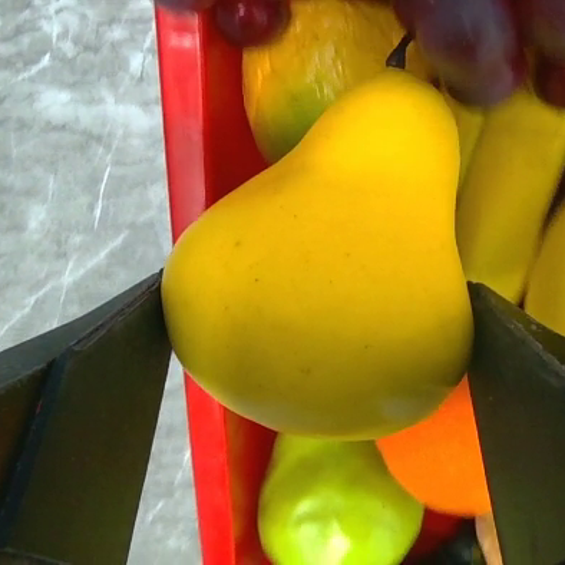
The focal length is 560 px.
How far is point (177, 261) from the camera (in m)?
0.124
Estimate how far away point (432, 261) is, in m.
0.122
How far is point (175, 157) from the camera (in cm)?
16.0
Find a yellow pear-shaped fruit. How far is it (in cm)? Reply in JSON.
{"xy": [316, 291], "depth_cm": 11.2}
